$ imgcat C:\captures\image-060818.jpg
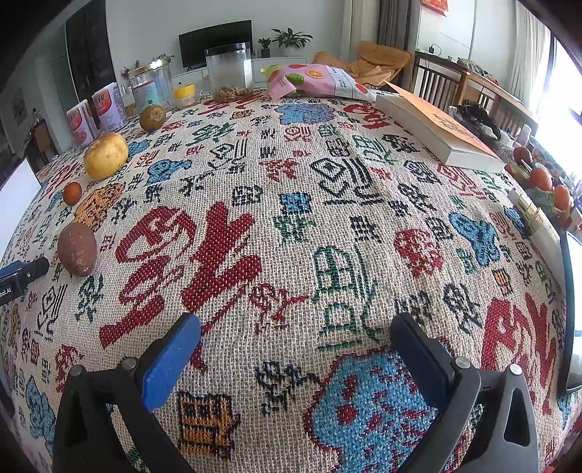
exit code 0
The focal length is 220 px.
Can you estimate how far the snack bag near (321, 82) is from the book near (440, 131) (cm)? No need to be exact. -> About 22 centimeters.
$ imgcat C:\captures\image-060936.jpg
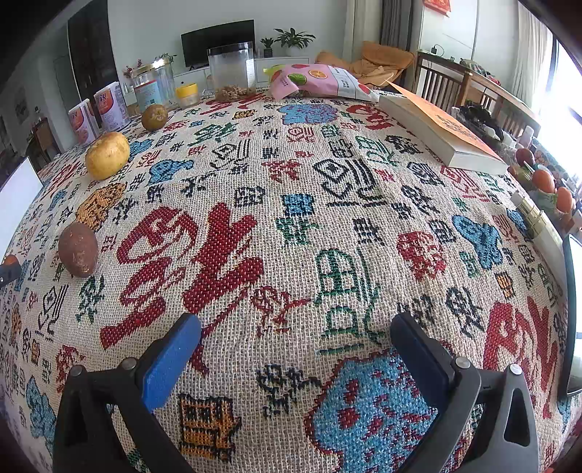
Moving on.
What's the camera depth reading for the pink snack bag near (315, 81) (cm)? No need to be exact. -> About 30 centimeters.
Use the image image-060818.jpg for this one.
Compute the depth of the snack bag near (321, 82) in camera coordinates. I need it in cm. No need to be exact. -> About 30 centimeters.
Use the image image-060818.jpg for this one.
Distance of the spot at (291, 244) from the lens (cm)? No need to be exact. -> About 14 centimeters.
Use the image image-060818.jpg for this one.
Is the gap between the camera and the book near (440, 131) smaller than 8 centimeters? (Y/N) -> N.
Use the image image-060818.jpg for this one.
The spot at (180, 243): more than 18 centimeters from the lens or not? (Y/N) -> N.
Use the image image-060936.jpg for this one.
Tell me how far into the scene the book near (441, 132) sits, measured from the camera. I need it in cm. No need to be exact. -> About 21 centimeters.
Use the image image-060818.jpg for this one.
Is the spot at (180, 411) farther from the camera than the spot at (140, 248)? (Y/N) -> N.
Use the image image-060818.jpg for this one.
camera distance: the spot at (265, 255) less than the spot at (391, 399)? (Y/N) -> N.
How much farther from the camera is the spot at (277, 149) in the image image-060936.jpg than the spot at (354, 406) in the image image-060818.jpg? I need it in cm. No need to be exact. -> 13 centimeters.
